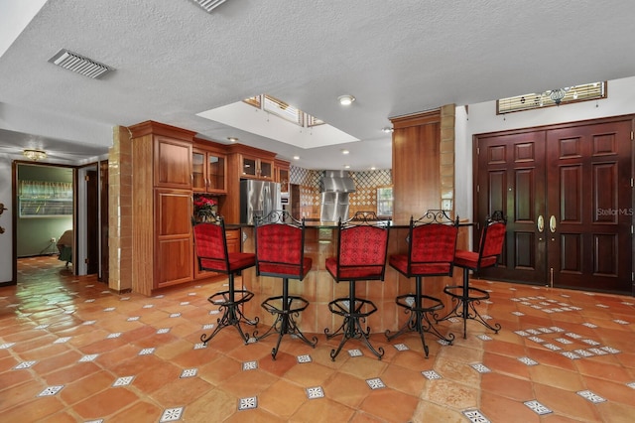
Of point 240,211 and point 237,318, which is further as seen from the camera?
point 240,211

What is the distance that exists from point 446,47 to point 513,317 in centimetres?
280

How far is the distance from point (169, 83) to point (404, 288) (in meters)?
2.98

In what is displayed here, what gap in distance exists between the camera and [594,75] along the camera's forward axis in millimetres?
2537

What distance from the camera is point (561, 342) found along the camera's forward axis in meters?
2.51

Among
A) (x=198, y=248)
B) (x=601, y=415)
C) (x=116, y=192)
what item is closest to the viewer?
(x=601, y=415)

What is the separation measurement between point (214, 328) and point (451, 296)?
8.03 ft

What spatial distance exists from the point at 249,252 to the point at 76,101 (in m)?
2.51

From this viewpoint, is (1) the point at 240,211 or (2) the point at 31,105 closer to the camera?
(2) the point at 31,105

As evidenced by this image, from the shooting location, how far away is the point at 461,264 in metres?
2.65

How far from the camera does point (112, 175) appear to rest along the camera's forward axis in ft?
13.6

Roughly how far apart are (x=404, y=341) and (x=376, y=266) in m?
0.86

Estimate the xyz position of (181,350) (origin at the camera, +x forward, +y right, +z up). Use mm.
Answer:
(2406, -1146, -1162)

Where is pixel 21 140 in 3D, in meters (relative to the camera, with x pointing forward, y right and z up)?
(3.71, -3.84, 0.92)

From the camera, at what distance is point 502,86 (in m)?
2.79

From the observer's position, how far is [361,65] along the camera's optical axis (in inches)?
93.1

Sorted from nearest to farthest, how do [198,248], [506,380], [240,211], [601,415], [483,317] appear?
[601,415] → [506,380] → [198,248] → [483,317] → [240,211]

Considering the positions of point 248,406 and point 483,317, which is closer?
point 248,406

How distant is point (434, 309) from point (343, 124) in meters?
2.65

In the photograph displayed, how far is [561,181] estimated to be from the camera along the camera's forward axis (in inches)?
164

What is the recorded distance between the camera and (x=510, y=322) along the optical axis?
9.72ft

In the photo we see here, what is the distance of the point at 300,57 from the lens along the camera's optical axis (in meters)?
2.25

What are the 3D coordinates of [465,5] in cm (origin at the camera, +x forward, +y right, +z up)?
(168, 87, 121)
